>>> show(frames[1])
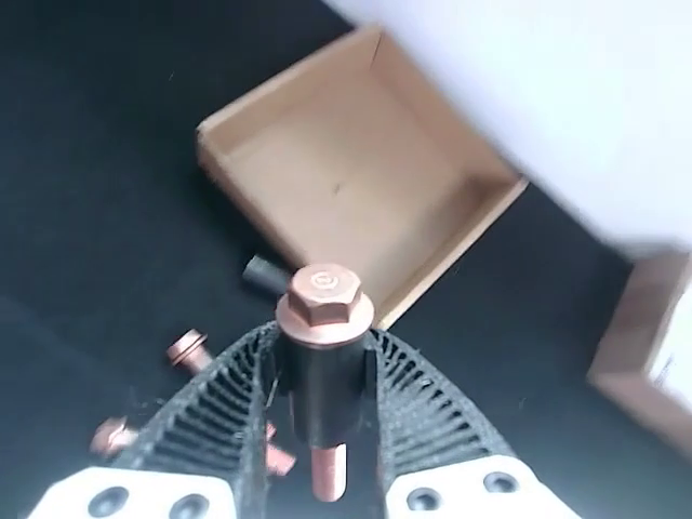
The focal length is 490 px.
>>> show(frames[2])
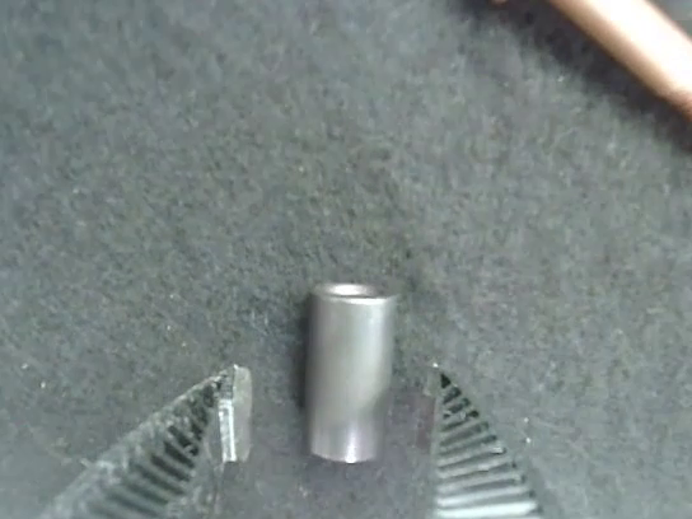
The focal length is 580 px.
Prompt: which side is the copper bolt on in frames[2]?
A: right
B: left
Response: A: right

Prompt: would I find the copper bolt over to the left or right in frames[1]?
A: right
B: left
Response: B: left

